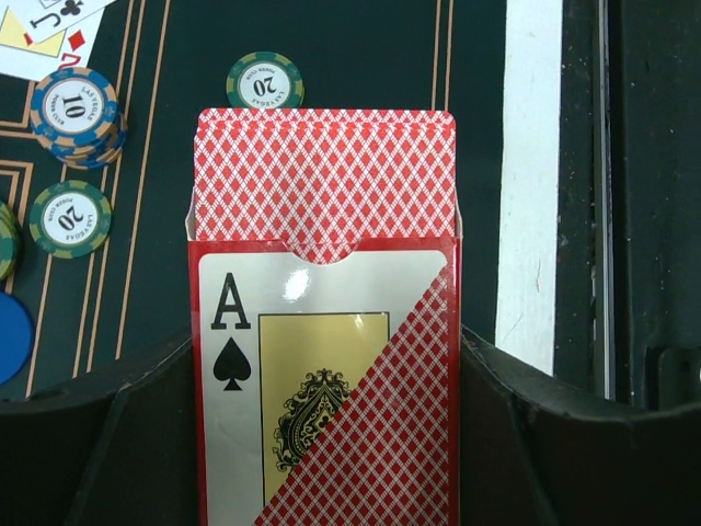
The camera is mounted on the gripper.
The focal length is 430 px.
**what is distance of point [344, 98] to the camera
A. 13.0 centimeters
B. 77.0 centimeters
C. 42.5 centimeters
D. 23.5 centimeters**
D

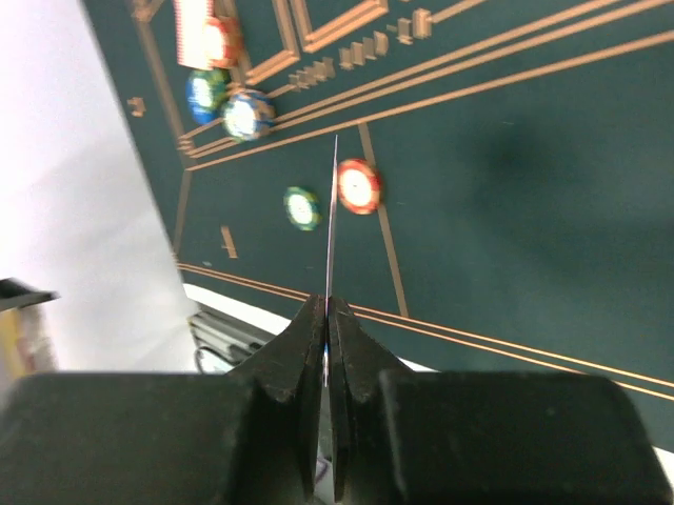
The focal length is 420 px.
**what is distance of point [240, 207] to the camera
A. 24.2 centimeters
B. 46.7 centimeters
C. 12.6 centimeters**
B

